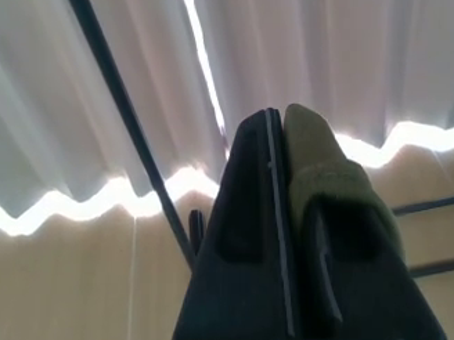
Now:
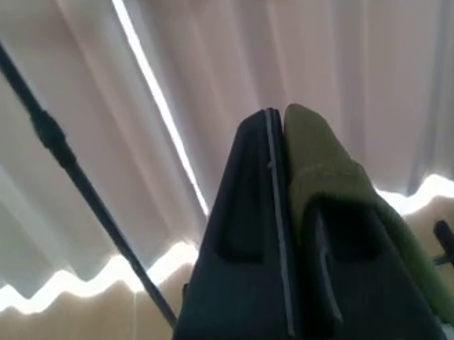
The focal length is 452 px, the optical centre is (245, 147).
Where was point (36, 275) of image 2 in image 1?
[26, 192]
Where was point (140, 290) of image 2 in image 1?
[141, 216]
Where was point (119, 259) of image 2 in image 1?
[120, 180]
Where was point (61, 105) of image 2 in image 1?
out of view
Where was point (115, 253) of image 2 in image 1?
[116, 173]
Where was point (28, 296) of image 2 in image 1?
[15, 215]
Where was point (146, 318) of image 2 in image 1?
[145, 248]
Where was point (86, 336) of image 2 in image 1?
[79, 263]
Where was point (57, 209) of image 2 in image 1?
[52, 108]
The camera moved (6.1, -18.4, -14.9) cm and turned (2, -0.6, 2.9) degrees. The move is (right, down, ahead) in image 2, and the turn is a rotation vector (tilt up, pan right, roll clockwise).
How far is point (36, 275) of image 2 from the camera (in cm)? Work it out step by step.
Same point in image 1: (26, 192)
Lens distortion: small
With the camera's turn undone = (26, 192) rotated by (-2, 0.6, -2.9) degrees = (34, 219)
Disparity in y = 219 - 275 = -56 px
Pixels from centre = 219 - 147 = 72 px
Depth = (focal length * move down - pixels from centre * move ahead) / disparity = (452 * (-18.4) - 72 * (-14.9)) / (-56) = (-8316.8 - (-1072.8)) / (-56) = -7244 / (-56) = 129.4 cm
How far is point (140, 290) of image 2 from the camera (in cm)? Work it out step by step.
Same point in image 1: (141, 216)
Lens distortion: small
With the camera's turn undone = (141, 216) rotated by (-2, 0.6, -2.9) degrees = (149, 237)
Disparity in y = 237 - 290 = -53 px
Pixels from centre = 237 - 147 = 90 px
Depth = (focal length * move down - pixels from centre * move ahead) / disparity = (452 * (-18.4) - 90 * (-14.9)) / (-53) = (-8316.8 - (-1341)) / (-53) = -6975.8 / (-53) = 131.6 cm
